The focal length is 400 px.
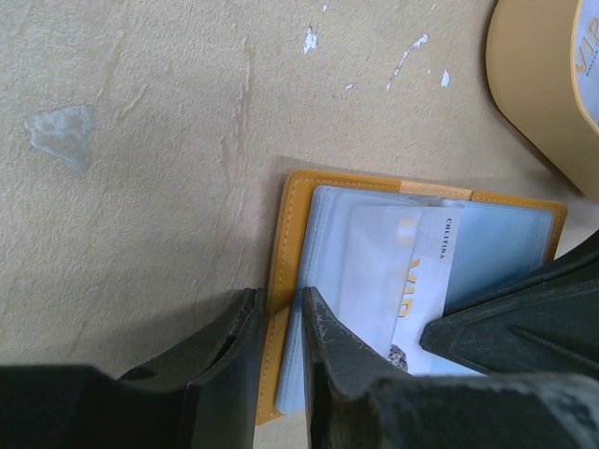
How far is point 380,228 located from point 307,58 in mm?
70

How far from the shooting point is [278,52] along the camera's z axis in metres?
0.137

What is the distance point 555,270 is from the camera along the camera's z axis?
168mm

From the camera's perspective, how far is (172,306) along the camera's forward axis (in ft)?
0.451

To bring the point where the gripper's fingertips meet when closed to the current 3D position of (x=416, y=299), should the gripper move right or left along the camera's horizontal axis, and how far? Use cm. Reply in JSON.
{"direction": "right", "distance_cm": 5.8}

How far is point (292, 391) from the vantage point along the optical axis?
16.5 centimetres

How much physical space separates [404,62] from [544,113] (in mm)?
68

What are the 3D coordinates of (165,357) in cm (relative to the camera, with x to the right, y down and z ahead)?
(-2.7, 2.7, 8.2)

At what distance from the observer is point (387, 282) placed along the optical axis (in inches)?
6.65

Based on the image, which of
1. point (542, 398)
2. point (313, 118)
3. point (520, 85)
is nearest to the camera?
point (542, 398)

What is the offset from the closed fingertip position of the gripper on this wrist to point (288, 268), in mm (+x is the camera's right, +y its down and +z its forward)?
(2, -10, 3)

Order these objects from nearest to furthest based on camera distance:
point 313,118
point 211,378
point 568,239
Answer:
point 211,378
point 313,118
point 568,239

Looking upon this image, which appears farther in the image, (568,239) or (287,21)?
(568,239)

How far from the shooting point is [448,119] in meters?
0.184

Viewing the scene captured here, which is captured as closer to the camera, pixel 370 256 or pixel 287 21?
pixel 287 21

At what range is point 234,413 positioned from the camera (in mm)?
85

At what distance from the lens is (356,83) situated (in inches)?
6.09

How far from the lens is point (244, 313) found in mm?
112

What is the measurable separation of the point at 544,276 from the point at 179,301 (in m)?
0.149

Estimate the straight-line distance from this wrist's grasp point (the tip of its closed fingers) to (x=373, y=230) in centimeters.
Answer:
4.5

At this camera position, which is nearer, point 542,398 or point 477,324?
point 542,398

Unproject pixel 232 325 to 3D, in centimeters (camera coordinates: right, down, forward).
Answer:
(-1.7, 2.5, 10.2)

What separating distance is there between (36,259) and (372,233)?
0.375 feet

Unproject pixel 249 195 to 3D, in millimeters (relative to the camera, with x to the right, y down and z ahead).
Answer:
(-18, -10, 143)

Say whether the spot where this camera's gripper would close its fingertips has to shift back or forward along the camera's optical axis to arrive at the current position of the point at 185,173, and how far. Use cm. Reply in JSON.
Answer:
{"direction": "back", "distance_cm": 1.8}

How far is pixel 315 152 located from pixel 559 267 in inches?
4.51

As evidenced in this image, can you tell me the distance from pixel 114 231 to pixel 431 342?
14.1cm
